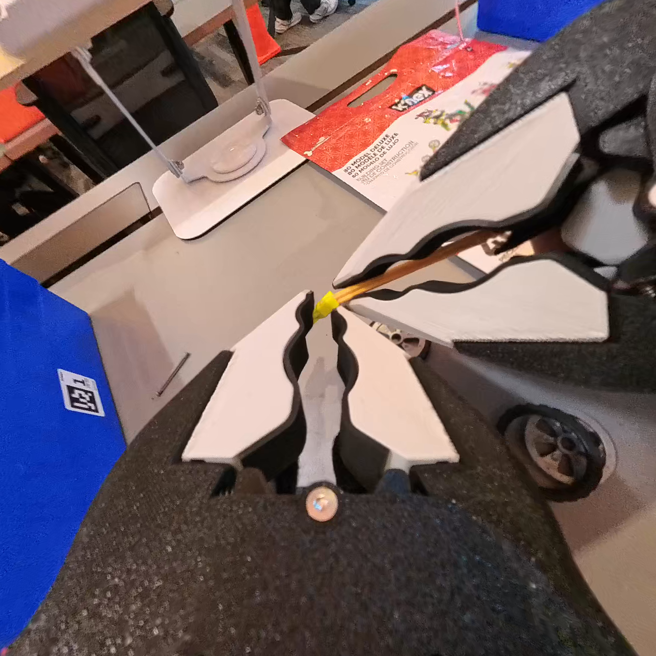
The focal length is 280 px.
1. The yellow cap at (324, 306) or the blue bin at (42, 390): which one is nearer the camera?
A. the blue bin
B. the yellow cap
B
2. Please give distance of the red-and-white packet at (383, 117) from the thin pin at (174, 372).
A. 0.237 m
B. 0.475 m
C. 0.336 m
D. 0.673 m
C
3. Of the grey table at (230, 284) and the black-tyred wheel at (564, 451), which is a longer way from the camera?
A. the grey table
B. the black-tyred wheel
A
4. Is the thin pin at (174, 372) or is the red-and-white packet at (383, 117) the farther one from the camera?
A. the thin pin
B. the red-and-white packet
B
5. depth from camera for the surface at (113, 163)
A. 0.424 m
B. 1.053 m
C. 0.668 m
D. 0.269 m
B
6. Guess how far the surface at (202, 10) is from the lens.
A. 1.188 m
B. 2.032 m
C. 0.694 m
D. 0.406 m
A
